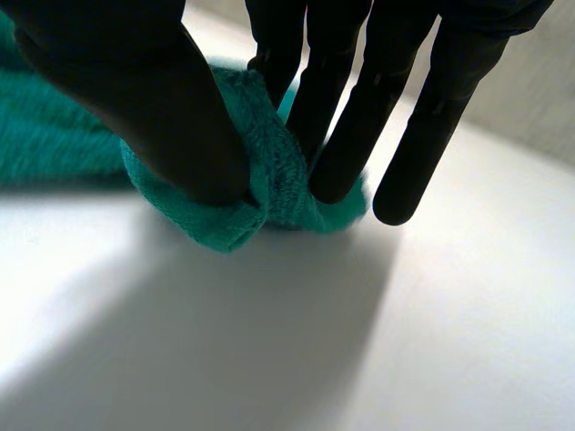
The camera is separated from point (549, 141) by 56 cm.
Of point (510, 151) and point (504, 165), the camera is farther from point (510, 151).
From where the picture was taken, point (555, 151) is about 56 cm away.
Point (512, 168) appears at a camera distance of 42 cm.
